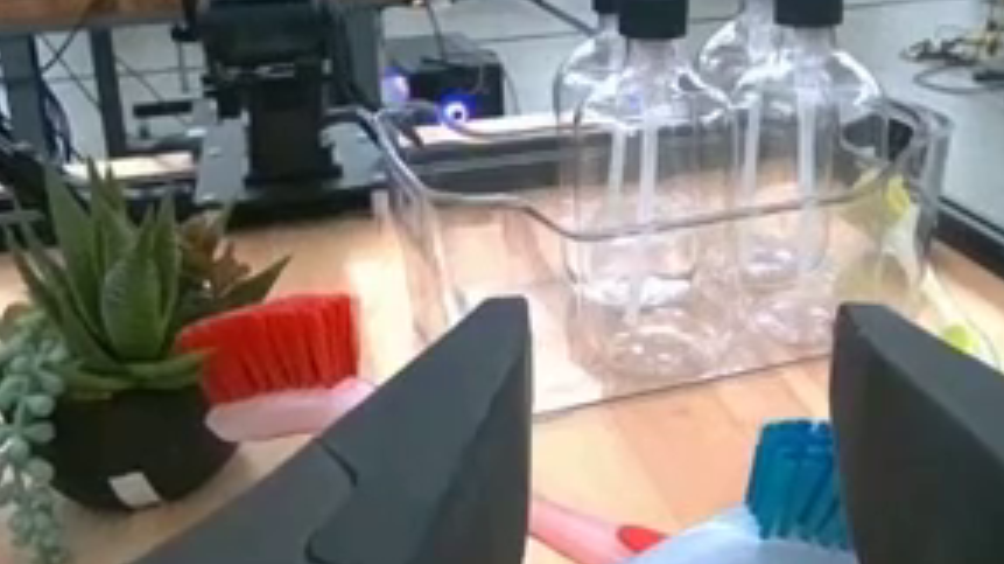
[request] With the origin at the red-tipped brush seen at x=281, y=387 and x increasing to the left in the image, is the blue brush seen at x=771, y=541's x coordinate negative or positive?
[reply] Negative.
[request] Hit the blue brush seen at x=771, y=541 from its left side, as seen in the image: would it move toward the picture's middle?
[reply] No.
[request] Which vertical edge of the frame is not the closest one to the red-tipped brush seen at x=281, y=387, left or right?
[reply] Right.
